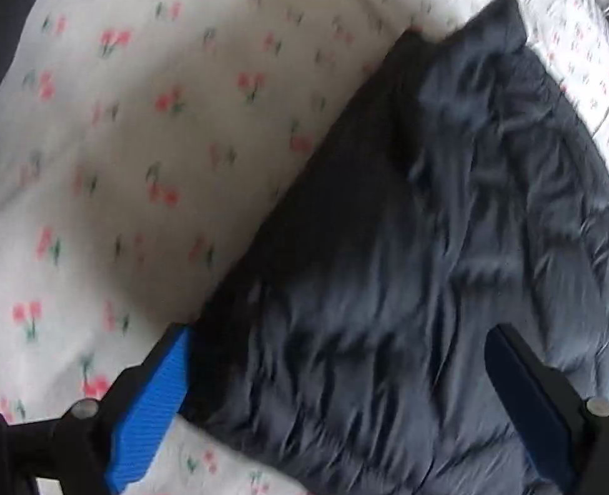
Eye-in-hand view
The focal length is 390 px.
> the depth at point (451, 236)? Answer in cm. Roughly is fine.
14 cm
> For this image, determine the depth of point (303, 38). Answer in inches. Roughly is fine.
8 in
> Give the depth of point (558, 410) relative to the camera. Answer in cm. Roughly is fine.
6 cm
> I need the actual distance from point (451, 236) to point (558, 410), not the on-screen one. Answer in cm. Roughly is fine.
9 cm
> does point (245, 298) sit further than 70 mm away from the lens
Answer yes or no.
Yes
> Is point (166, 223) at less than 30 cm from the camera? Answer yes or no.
Yes
